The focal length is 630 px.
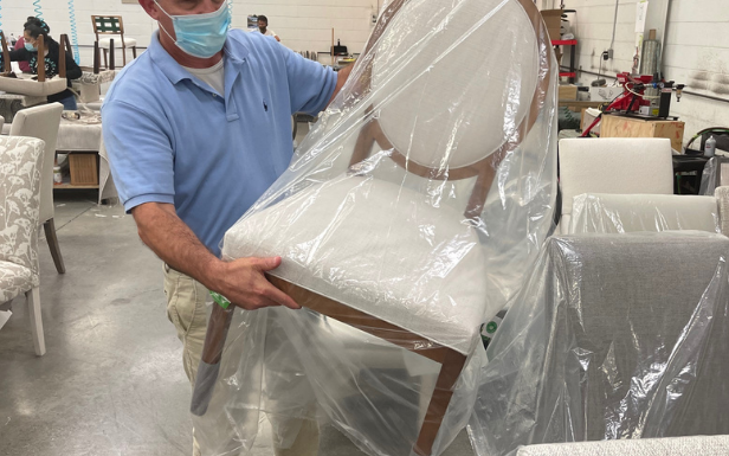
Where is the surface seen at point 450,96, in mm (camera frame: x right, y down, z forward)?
(147, -224, 1064)

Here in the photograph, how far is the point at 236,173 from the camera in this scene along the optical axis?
122 cm

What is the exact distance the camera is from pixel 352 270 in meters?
0.91

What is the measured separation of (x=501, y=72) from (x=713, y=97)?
12.6 ft

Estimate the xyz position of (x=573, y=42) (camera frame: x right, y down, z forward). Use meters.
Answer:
(2.22, -1.97, 6.57)

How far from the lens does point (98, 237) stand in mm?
4011

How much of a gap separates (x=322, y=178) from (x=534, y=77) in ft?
1.29

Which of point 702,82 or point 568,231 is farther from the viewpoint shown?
point 702,82

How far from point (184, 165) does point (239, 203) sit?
0.42ft

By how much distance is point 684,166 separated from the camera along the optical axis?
10.0ft

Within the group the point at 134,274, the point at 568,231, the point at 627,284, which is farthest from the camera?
the point at 134,274

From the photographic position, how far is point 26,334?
277cm

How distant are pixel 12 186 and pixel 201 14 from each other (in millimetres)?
1602

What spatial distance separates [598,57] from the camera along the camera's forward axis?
6204 mm

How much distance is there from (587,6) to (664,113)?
132 inches

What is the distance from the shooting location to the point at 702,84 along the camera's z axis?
4322 millimetres

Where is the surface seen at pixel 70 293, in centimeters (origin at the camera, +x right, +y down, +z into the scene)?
(-148, 33, 319)

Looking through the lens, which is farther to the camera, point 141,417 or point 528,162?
point 141,417

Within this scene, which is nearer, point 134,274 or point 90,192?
point 134,274

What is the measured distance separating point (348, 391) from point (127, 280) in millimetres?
2572

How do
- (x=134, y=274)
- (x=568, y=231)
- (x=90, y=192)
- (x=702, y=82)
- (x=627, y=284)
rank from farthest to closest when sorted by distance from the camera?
(x=90, y=192), (x=702, y=82), (x=134, y=274), (x=568, y=231), (x=627, y=284)

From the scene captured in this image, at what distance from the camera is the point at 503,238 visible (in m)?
1.04

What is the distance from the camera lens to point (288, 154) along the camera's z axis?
139cm
